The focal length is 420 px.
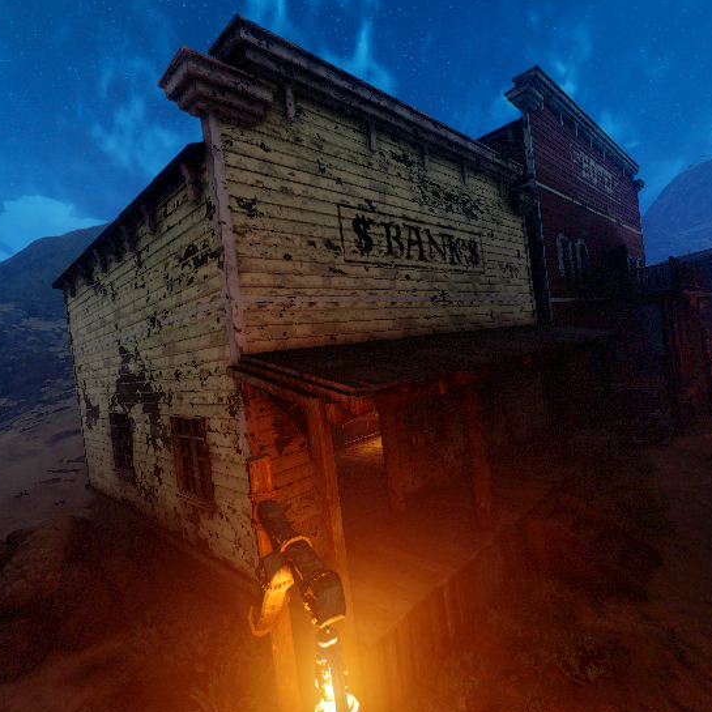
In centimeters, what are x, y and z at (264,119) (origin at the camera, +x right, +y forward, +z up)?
(-138, 643, 362)

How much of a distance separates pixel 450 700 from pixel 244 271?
18.8ft

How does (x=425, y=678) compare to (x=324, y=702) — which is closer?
(x=324, y=702)

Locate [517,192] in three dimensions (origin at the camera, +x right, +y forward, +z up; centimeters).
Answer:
(470, 1181, 473)

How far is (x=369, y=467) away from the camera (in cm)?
1098

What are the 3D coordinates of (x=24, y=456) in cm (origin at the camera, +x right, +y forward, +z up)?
(-1410, 1864, -427)

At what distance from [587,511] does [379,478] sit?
14.5ft

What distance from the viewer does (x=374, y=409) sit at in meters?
4.62

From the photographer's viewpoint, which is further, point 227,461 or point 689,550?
point 689,550

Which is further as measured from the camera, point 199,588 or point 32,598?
point 199,588

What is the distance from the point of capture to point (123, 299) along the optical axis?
9.18 m

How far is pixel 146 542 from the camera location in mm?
10013

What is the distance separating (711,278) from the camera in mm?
25720

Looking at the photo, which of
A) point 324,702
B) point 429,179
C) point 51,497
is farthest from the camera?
point 51,497

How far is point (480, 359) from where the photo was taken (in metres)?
6.09

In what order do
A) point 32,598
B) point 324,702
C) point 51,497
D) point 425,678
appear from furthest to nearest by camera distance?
point 51,497 → point 32,598 → point 425,678 → point 324,702

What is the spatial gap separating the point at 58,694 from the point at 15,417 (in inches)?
924

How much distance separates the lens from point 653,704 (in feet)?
14.3

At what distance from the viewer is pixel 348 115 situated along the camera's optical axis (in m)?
7.66

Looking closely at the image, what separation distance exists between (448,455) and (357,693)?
5.21 m

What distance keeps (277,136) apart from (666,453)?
13.2 metres

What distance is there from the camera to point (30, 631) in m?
6.78

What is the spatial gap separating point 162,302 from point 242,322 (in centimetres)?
258
